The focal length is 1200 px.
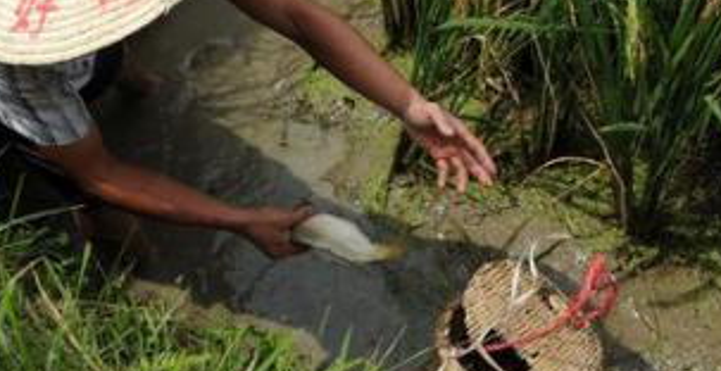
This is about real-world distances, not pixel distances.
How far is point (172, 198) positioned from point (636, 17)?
908 millimetres

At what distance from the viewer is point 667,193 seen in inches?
103

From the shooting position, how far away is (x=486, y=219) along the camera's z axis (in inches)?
107

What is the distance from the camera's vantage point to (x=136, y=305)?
240cm

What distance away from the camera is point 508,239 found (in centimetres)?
268

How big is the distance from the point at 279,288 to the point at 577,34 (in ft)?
2.88

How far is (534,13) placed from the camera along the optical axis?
2417 mm

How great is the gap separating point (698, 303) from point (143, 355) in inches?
46.3

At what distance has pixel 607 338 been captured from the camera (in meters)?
2.54

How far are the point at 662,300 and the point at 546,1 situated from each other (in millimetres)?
746

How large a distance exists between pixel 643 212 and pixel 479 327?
663mm

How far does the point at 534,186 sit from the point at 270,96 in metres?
0.70

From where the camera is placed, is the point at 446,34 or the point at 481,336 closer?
the point at 481,336

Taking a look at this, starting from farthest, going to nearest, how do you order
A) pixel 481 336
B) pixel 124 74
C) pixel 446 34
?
pixel 124 74
pixel 446 34
pixel 481 336

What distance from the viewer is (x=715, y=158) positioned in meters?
2.65

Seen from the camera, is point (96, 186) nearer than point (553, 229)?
Yes

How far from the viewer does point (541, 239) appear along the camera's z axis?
8.75ft

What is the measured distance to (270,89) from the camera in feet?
9.83

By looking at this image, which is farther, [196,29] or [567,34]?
[196,29]

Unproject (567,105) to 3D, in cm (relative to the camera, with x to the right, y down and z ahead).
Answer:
(44, -17, 253)

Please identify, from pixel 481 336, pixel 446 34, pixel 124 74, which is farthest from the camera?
pixel 124 74

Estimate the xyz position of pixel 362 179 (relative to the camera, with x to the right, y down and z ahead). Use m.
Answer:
(0.01, -0.01, 2.80)

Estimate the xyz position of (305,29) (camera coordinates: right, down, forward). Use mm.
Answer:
(-103, -296, 2296)
